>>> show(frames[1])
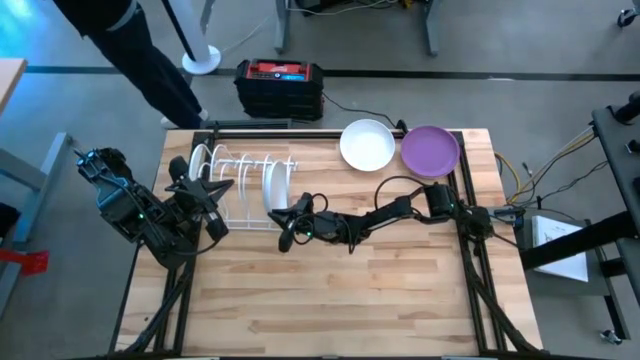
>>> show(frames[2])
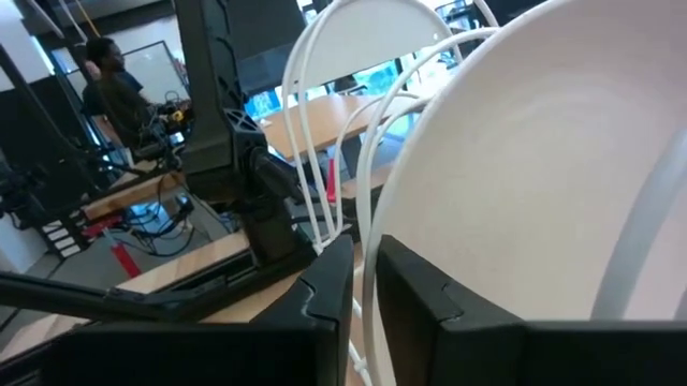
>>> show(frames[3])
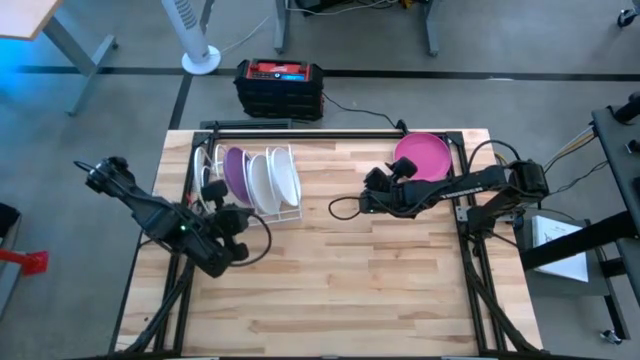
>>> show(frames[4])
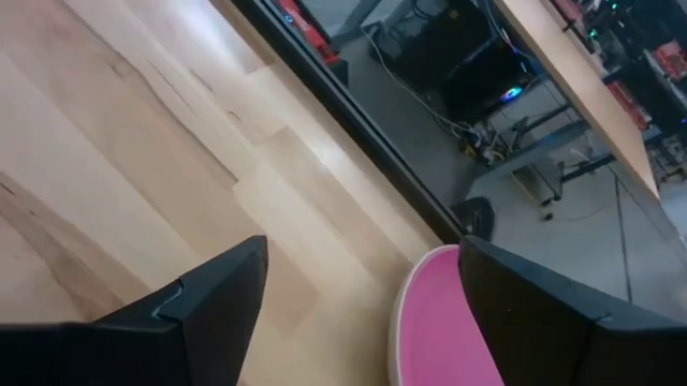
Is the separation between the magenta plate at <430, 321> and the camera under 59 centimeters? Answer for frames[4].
Yes.
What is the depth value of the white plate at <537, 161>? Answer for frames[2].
15.3 centimeters.
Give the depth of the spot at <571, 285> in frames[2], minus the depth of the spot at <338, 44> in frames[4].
-184.0 centimeters.
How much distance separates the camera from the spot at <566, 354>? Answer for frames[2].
3.4 centimeters.
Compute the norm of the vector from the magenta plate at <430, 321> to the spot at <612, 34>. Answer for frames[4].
264.6 centimeters.
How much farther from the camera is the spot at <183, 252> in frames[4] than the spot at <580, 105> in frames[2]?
4.8 centimeters.
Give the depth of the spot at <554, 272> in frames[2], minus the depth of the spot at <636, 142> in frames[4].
-147.7 centimeters.
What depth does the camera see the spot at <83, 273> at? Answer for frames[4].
17.0 centimeters.
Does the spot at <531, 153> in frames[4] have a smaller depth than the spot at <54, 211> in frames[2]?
No.
